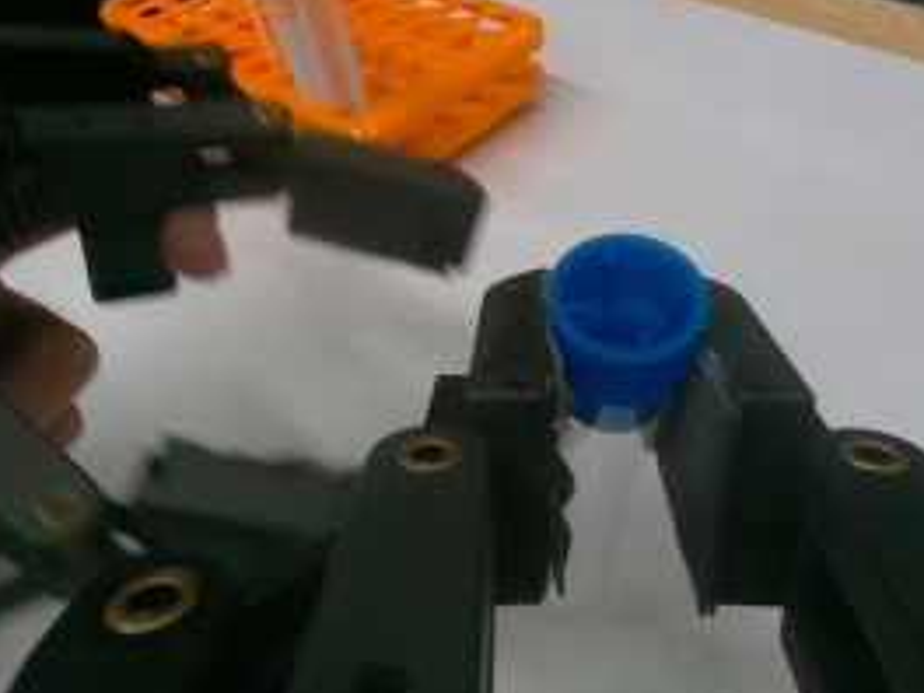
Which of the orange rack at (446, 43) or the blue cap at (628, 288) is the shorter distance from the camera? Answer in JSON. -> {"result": "blue cap"}
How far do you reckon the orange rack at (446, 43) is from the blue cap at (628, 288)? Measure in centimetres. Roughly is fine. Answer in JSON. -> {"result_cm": 29}
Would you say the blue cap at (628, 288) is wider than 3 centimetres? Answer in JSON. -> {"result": false}
